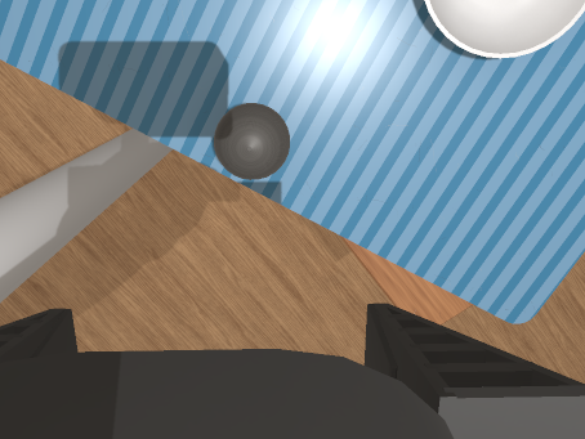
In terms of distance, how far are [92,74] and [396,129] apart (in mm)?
241

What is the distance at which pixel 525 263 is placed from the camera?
0.45 metres

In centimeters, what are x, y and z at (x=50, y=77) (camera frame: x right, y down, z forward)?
(-18.8, -11.0, 40.1)

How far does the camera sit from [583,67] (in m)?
0.40

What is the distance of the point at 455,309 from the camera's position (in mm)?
467

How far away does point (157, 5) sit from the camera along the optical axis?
0.39m

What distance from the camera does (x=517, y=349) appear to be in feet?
5.07

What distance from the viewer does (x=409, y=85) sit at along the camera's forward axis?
1.332 feet

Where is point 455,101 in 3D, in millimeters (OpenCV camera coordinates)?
(126, -92, 410)

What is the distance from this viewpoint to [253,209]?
140.5cm

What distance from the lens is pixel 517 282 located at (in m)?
0.46

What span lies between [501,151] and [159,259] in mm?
1167
